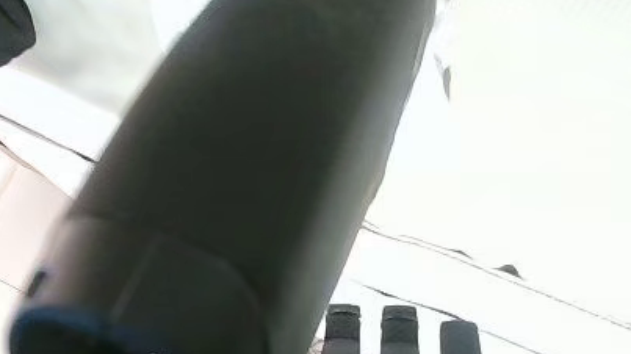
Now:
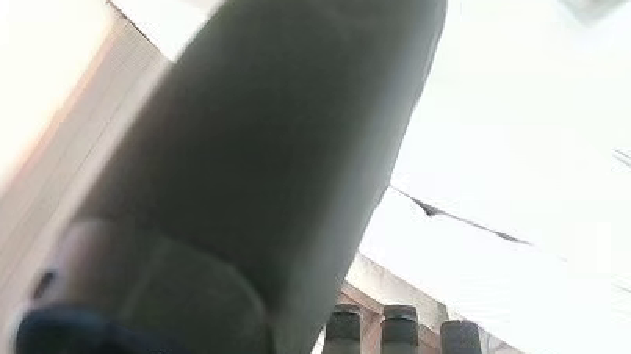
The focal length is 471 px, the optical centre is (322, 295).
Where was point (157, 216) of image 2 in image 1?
on the gripper
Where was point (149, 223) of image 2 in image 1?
on the gripper
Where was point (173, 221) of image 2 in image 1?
on the gripper
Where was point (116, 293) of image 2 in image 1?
on the gripper
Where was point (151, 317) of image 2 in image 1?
on the gripper
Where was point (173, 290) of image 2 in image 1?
on the gripper
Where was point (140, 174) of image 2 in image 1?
on the gripper
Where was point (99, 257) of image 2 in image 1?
on the gripper
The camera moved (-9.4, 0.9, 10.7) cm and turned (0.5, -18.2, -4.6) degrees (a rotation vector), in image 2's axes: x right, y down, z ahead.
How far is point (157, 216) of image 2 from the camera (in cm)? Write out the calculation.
Match in image 1: it moves with the camera, so can't triangulate
Depth by eye ≈ 5.0 cm
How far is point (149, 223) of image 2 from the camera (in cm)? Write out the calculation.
Match in image 1: it moves with the camera, so can't triangulate
Depth by eye ≈ 5.0 cm
